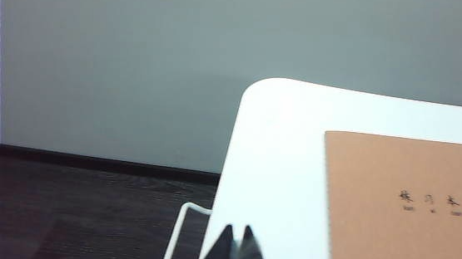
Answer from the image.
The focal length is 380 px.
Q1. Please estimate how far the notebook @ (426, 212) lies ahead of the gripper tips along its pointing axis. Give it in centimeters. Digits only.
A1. 18.0

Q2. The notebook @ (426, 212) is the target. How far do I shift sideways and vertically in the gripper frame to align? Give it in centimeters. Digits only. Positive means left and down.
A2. [-14.5, 18.3]

